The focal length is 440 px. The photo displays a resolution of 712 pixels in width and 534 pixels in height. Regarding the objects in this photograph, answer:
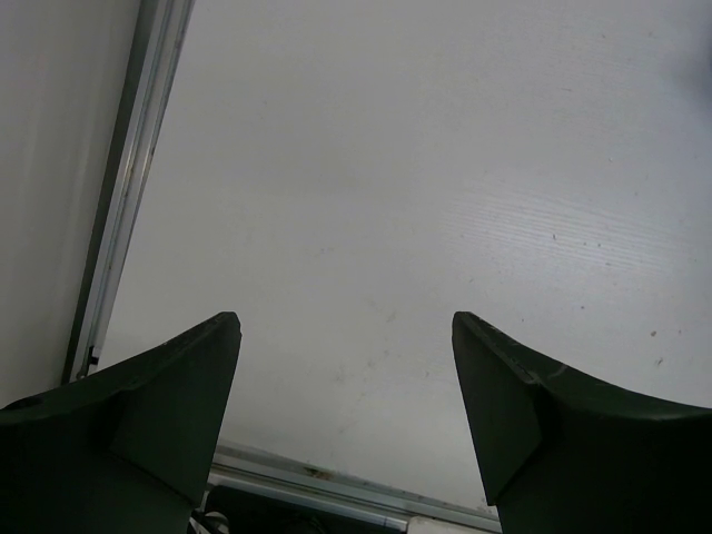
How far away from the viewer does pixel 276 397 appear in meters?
0.43

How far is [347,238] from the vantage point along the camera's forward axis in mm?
434

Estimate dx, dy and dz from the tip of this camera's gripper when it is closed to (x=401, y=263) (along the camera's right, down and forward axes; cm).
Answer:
(4.7, -2.6, 28.0)

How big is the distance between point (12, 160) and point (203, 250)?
0.622 feet

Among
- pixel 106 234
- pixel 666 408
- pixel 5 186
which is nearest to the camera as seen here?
pixel 666 408

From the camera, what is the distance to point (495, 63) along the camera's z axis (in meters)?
0.43

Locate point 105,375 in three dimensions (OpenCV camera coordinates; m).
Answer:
(-0.053, 0.021, 0.090)

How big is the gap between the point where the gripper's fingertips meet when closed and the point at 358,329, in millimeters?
282

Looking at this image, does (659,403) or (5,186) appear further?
(5,186)

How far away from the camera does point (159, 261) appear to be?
44.4 centimetres

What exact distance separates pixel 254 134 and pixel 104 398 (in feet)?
1.34

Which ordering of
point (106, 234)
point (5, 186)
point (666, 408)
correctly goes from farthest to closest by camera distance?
1. point (106, 234)
2. point (5, 186)
3. point (666, 408)

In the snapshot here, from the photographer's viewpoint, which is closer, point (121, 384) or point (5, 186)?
point (121, 384)

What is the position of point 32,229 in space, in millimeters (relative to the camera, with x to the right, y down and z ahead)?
(-323, -43, 425)

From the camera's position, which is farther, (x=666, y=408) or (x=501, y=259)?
(x=501, y=259)

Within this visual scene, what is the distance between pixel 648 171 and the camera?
41.8 centimetres

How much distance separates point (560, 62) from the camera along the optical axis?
428 mm

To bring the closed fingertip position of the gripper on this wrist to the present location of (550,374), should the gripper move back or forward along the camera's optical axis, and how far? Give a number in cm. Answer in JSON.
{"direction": "back", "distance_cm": 6.1}

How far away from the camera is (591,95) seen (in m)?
0.42

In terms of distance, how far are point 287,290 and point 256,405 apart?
0.12 metres

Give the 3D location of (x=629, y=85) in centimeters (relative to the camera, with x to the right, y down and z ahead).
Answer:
(26.5, -18.5, 42.3)

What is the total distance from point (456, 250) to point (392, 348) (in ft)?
0.38

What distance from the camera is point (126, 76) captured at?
1.525 ft

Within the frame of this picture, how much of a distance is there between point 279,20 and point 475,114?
22.5cm

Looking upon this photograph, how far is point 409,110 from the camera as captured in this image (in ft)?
1.43

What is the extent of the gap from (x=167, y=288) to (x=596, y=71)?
481 millimetres

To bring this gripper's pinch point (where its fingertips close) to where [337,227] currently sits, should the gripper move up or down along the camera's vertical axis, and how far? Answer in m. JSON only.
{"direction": "up", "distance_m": 0.062}
